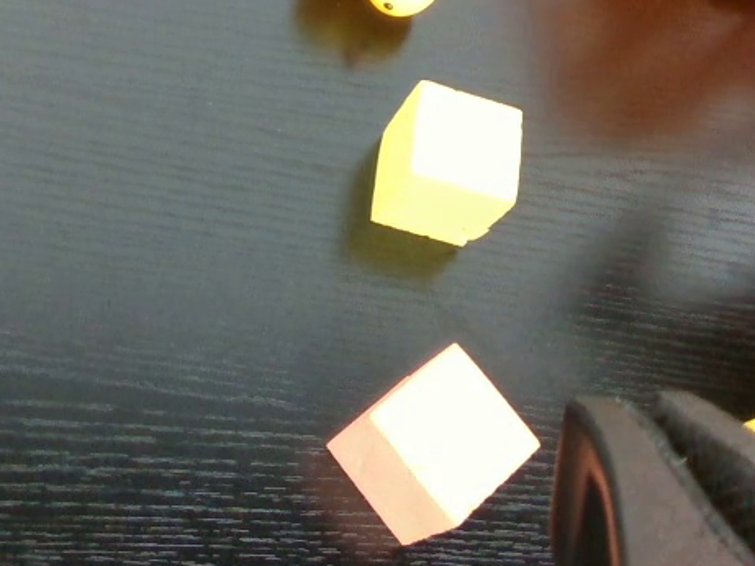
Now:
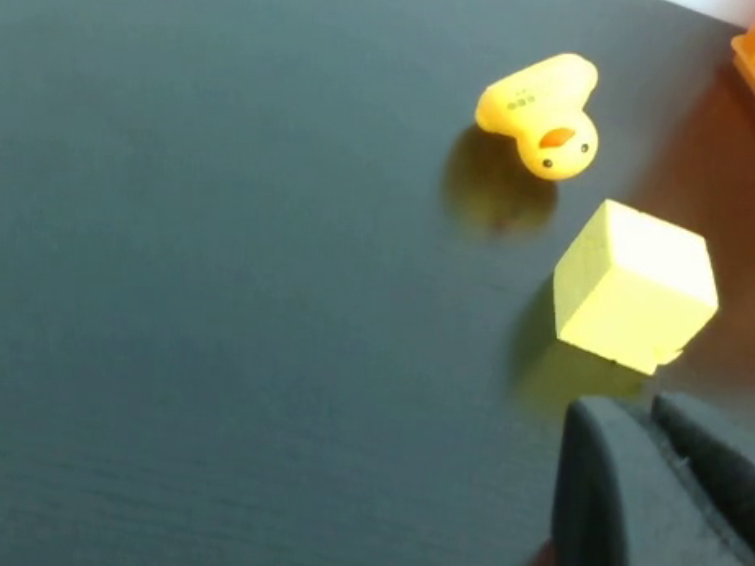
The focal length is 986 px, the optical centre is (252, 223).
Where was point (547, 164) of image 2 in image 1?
[388, 6]
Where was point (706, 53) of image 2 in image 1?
out of view
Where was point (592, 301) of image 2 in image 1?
[398, 197]
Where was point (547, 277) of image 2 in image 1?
[377, 141]
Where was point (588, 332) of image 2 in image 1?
[399, 217]
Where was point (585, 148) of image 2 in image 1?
out of view
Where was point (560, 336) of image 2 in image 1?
[374, 219]
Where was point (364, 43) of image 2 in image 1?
out of view
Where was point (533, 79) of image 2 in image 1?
out of view
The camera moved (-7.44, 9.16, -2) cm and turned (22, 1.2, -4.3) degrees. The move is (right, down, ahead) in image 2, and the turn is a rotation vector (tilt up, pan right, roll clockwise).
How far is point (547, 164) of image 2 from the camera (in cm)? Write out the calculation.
Same point in image 1: (388, 6)
Lens distortion: small
With the camera's turn undone = (388, 6) rotated by (-22, -1.2, 4.3) degrees = (367, 399)
Shift in y = 399 - 164 = 235 px
Pixels from centre = 399 - 223 = 176 px
Depth = (focal length * move down - pixels from centre * move ahead) / shift = (986 * 9.16 - 176 * (-2)) / 235 = (9031.76 - (-352)) / 235 = 9383.76 / 235 = 39.9 cm
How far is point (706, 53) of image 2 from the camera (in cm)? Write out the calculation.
Same point in image 1: out of view, so can't triangulate
Depth ~ 57.2 cm
